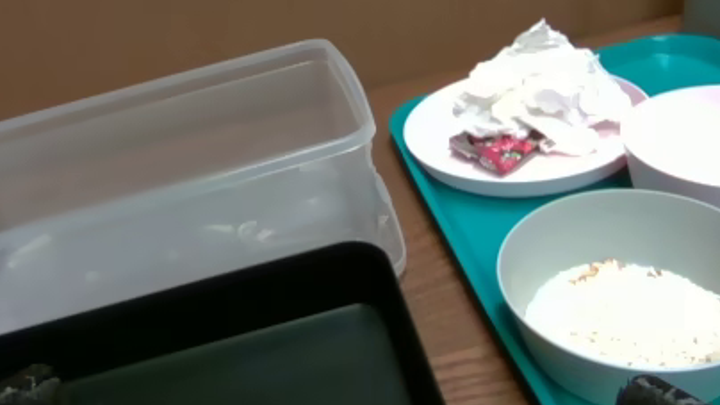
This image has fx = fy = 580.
Operator: For someone behind the camera facing the same way, is the white plate seen at (553, 173) on their left-hand side?
Robot: No
Operator: Were the photo reflected across its vertical midline, where would the white tissue end up, left or right?
Robot: Left
